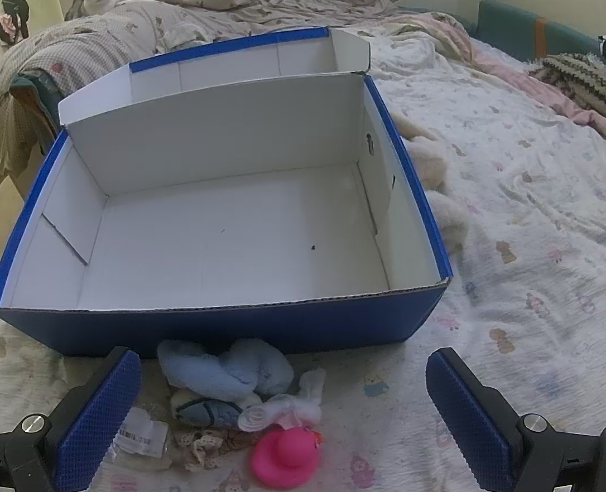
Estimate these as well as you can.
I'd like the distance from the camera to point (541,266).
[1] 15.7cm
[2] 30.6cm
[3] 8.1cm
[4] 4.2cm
2
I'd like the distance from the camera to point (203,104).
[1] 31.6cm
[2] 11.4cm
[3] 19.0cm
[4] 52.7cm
1
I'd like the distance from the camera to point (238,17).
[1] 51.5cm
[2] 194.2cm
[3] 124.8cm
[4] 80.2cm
3
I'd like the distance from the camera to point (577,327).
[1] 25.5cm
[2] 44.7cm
1
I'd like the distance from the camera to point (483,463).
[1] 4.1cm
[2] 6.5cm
2
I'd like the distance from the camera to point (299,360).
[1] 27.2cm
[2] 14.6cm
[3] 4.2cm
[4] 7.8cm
1
